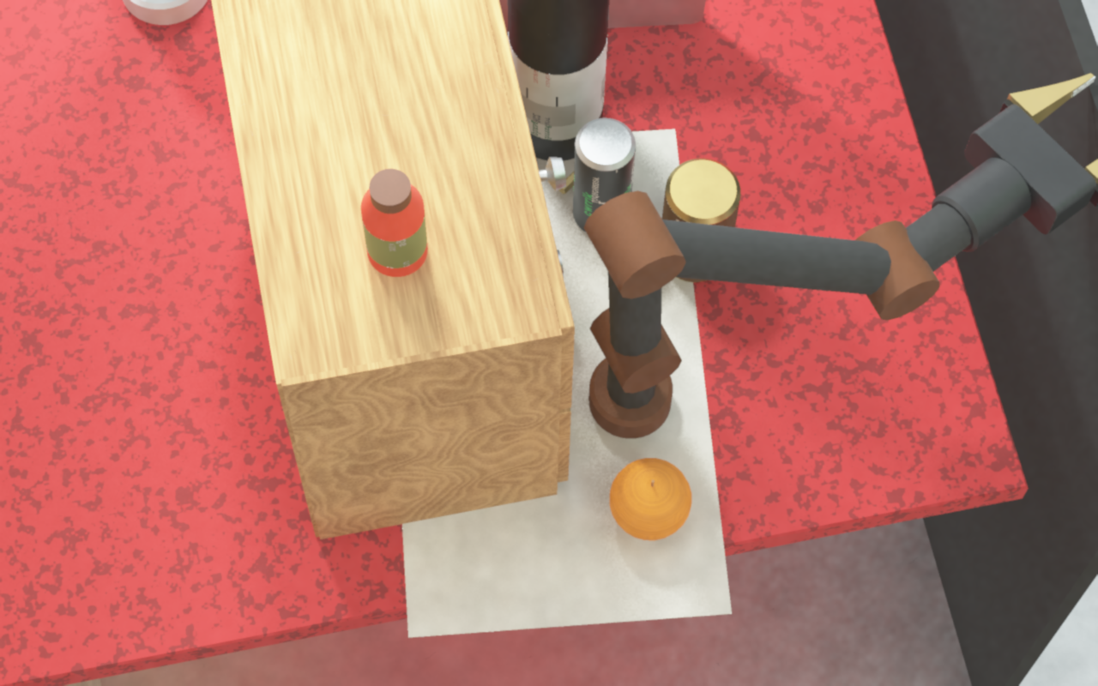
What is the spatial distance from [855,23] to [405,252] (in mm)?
703

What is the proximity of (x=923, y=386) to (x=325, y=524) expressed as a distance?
54.8 cm

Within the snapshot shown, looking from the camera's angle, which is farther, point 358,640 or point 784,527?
point 358,640

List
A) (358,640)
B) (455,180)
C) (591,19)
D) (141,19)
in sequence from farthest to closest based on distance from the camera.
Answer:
1. (358,640)
2. (141,19)
3. (591,19)
4. (455,180)

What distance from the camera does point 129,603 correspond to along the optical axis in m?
1.940

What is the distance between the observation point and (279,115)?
1.756m

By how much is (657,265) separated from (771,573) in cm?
118.1

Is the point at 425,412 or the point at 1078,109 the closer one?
the point at 425,412

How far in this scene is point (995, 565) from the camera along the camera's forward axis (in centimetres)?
255.1

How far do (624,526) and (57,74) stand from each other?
71.0 cm

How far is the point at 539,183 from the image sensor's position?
5.713 ft

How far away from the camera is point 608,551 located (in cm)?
196.2

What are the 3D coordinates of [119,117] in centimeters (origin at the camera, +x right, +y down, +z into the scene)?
(-40.5, -21.3, 213.9)

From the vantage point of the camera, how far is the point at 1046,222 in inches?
74.66

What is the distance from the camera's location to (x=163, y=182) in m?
2.110

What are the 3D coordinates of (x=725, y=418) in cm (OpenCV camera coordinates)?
(15.7, 6.8, 201.6)

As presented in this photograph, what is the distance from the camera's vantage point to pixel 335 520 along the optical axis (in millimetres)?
1930
